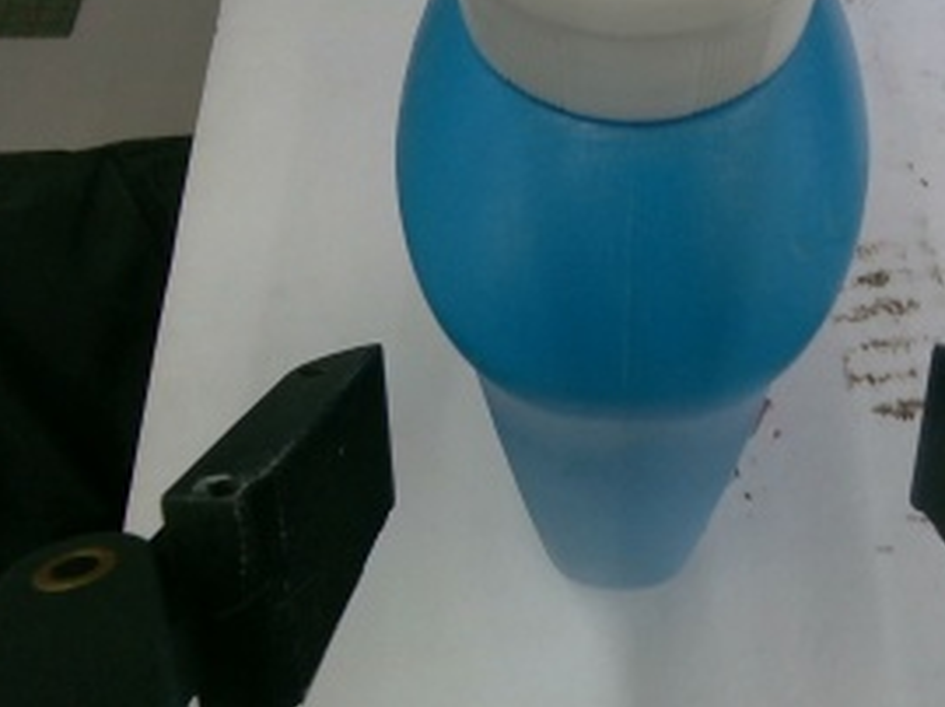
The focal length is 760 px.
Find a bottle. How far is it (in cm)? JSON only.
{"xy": [631, 131], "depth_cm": 6.3}
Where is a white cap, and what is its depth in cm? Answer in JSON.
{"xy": [631, 22], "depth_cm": 5.4}
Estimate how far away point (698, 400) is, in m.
0.077
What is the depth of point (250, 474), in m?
0.068
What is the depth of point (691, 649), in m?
0.209
